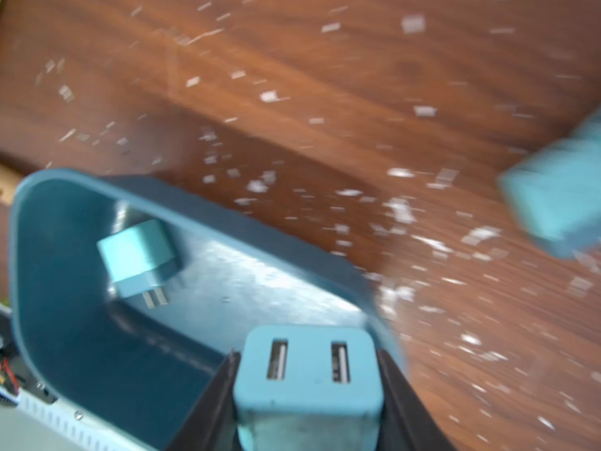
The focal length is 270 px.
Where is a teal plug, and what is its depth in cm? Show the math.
Pixel: (307, 382)
Endpoints: (233, 390), (383, 390)
Span in the image = 383 - 233 = 150 px
True span ≈ 3.8 cm
Distance from the camera = focal length * true span / span in the image = 270 * 3.8 / 150 = 6.8 cm
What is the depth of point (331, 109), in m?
0.170
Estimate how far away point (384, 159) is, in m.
0.172
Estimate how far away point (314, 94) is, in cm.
16.9
